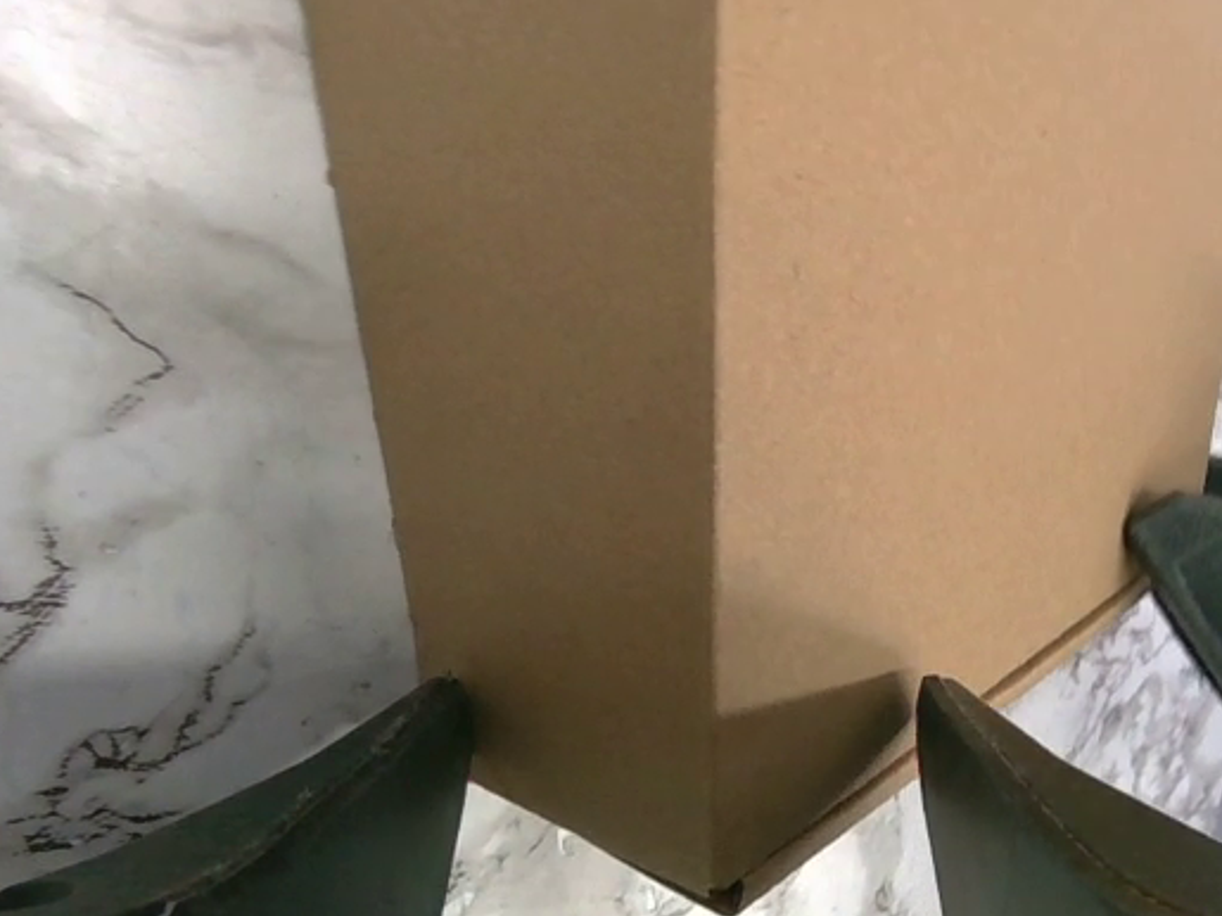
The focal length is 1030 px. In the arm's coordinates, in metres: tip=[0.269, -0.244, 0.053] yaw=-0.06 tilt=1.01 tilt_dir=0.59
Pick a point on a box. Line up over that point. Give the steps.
Box: pixel (793, 236)
Where the gripper would land: (692, 697)
Error right in the picture ≈ -0.011 m (as if seen from straight overhead; perspective puts the point's pixel right of the landing spot)
Error up in the picture ≈ 0.063 m
Picture right, in the arm's axes = (cos(yaw), sin(yaw)) = (cos(-0.06), sin(-0.06)) = (0.998, -0.060)
Picture up, in the arm's axes = (-sin(yaw), cos(yaw)) = (0.060, 0.998)
Move = error right × picture right + error up × picture up = -0.011 × (0.998, -0.060) + 0.063 × (0.060, 0.998) = (-0.007, 0.064) m
Goal = tip + move = (0.269, -0.244) + (-0.007, 0.064) = (0.262, -0.180) m
Length of the move = √((-0.007)² + 0.064²) = 0.064 m
Lined up before moving (within 0.02 m)? 0.064 ≥ 0.02, so no
